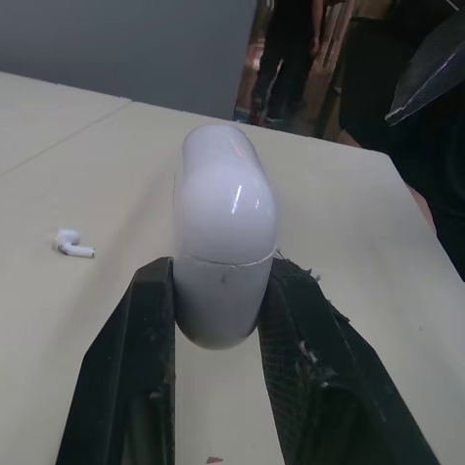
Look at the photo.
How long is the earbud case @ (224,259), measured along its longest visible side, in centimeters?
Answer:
5.1 cm
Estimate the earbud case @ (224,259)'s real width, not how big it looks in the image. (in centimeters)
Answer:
1.9 cm
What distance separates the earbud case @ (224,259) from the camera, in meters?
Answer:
0.071 m
